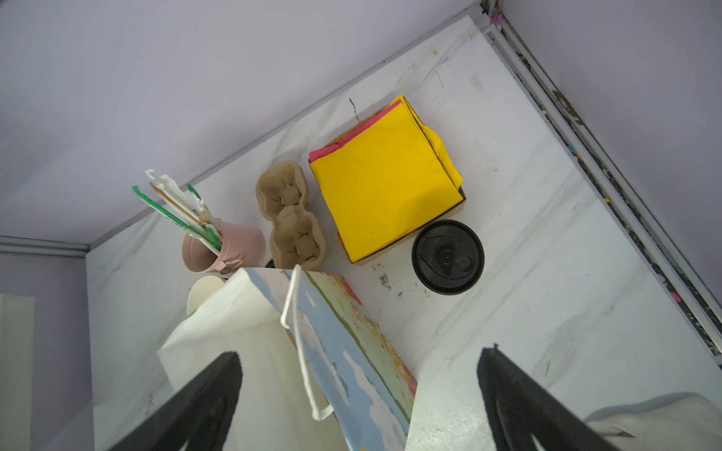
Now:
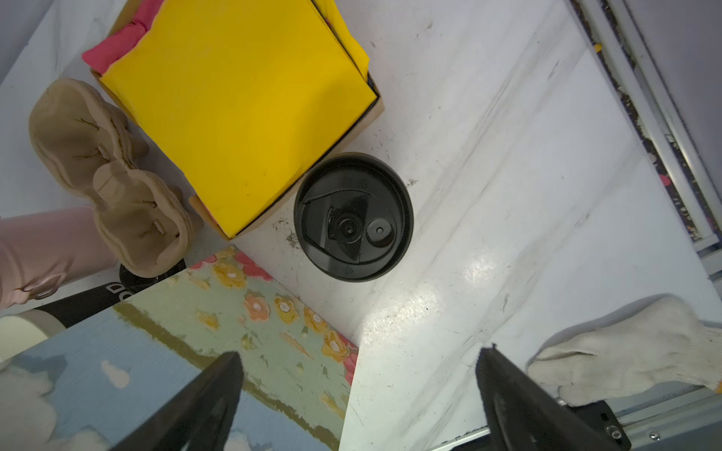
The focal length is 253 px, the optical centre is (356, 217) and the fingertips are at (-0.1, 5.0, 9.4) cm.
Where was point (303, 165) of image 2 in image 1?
[410, 228]
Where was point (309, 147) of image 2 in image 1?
[416, 219]
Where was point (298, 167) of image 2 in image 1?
[405, 229]
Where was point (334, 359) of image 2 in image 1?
[401, 376]
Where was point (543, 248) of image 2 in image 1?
[577, 327]
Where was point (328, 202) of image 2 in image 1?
[437, 240]
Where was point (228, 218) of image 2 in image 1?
[354, 250]
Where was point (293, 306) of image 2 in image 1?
[375, 328]
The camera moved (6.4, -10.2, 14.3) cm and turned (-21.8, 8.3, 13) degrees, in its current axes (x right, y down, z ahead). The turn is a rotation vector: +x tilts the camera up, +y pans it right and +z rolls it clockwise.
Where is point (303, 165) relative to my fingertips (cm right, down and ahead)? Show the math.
Same point in image 1: (410, 228)
Lens distortion: small
Corrected for the turn = (410, 228) rotated by (21.8, -8.3, -13) degrees = (364, 121)
Disparity in x = 364 - 303 = 61 px
Pixels from centre = 364 - 356 = 8 px
Depth = (focal length × move right - pixels from centre × move ahead) / disparity = (253 × 6.4 - 8 × 14.3) / 61 = (1619.2 - 114.4) / 61 = 1504.8 / 61 = 24.7 cm
Right of the camera ≈ -5.2 cm
Down from the camera ≈ -4.8 cm
Offset = (right, down, depth) - fingertips = (-5.2, -4.8, 24.7) - (-0.1, 5.0, 9.4) = (-5.1, -9.8, 15.3) cm
Would the fingertips close on that exact spot? no
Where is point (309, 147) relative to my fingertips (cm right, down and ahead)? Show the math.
Same point in image 1: (416, 219)
Lens distortion: small
Corrected for the turn = (416, 219) rotated by (21.8, -8.3, -13) degrees = (369, 109)
Disparity in x = 369 - 309 = 60 px
Pixels from centre = 369 - 356 = 13 px
Depth = (focal length × move right - pixels from centre × move ahead) / disparity = (253 × 6.4 - 13 × 14.3) / 60 = (1619.2 - 185.9) / 60 = 1433.3 / 60 = 23.9 cm
Right of the camera ≈ -4.5 cm
Down from the camera ≈ -6.1 cm
Offset = (right, down, depth) - fingertips = (-4.5, -6.1, 23.9) - (-0.1, 5.0, 9.4) = (-4.4, -11.1, 14.5) cm
Would the fingertips close on that exact spot? no
